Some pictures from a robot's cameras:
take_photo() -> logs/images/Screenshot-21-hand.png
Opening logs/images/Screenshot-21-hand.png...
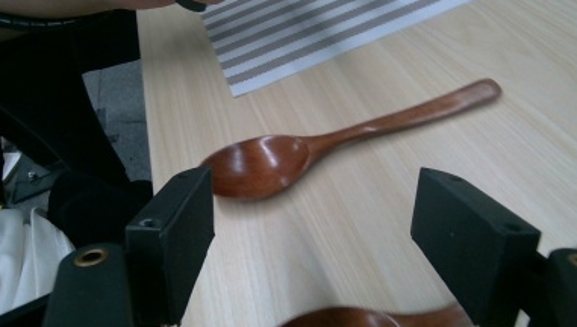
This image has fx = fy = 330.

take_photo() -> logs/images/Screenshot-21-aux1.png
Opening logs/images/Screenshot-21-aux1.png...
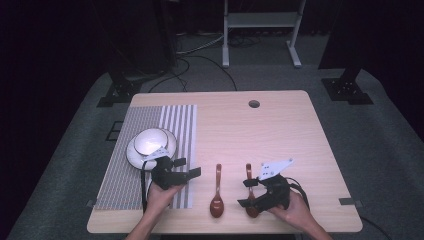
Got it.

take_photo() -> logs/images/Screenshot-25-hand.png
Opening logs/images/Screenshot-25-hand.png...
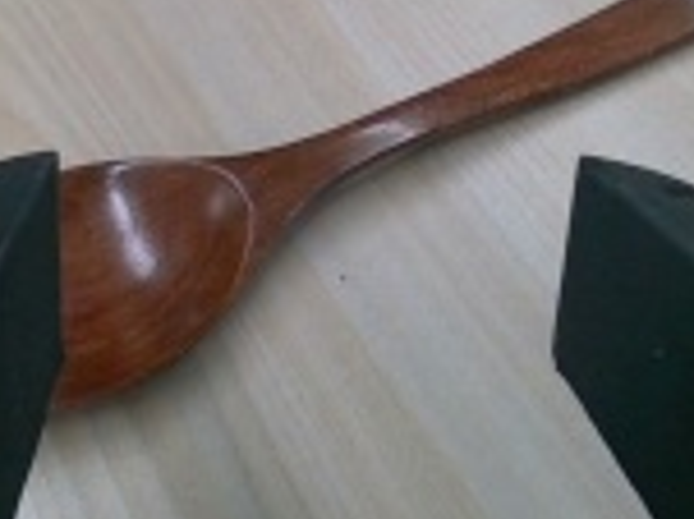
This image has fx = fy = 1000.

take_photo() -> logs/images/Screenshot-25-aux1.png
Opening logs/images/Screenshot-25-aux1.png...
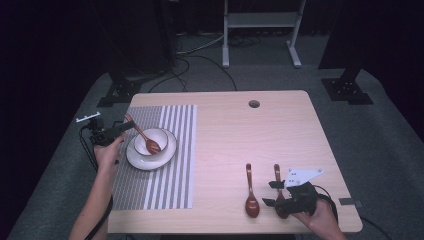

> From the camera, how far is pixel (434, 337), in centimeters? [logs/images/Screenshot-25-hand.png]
17.0 centimeters
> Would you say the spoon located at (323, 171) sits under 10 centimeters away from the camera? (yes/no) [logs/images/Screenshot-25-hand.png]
no
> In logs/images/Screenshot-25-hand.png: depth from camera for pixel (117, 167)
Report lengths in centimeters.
16.6 centimeters
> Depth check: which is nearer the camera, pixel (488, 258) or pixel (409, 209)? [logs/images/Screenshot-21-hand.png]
pixel (488, 258)
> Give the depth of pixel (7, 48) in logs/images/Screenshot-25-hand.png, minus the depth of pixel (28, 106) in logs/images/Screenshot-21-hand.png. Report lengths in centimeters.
-17.6 centimeters
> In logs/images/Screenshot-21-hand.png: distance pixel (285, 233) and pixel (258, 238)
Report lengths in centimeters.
1.5 centimeters
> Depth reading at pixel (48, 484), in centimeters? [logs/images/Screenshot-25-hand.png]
15.6 centimeters
